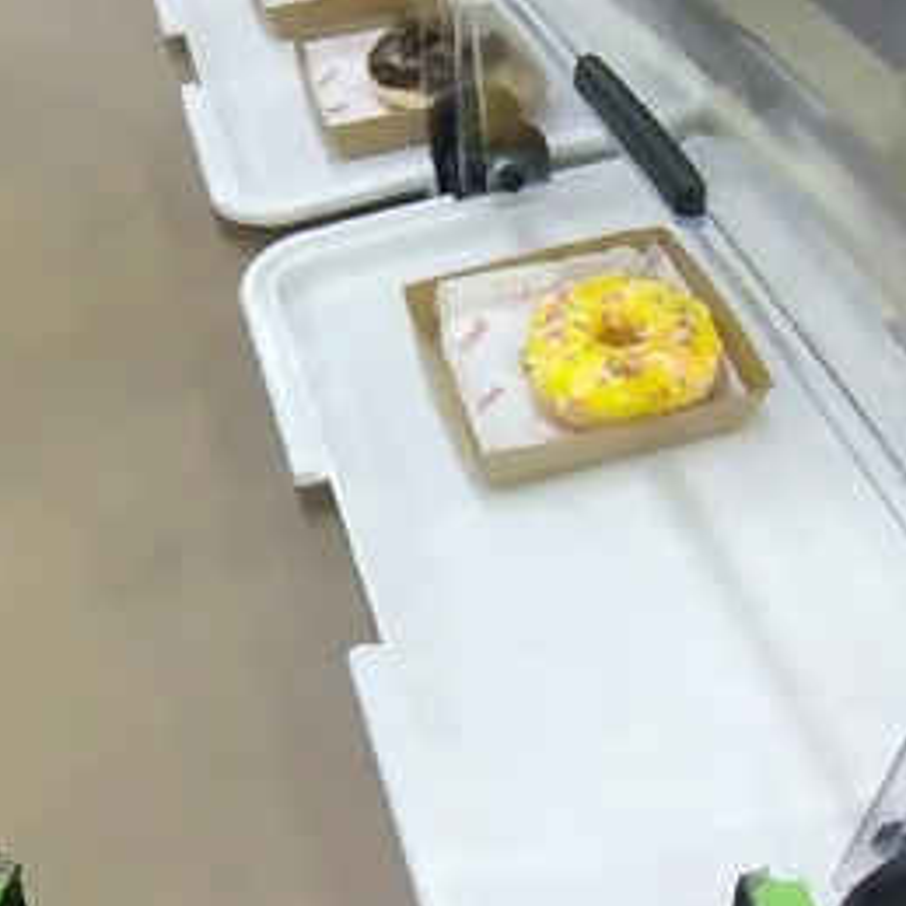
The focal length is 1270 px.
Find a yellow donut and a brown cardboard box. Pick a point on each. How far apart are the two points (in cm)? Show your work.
Yellow donut: pixel (620, 344), depth ≈ 58.1 cm
Brown cardboard box: pixel (729, 407), depth ≈ 55.7 cm
Gap across the image ≈ 5.5 cm
Depth gap = 58.1 - 55.7 = 2.4 cm
Total distance = sqrt(gap across the image^2 + depth gap^2) = sqrt(5.5^2 + 2.4^2) = 6.0 cm
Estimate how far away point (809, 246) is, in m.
0.36
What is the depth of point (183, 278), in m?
0.72
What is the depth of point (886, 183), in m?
0.40
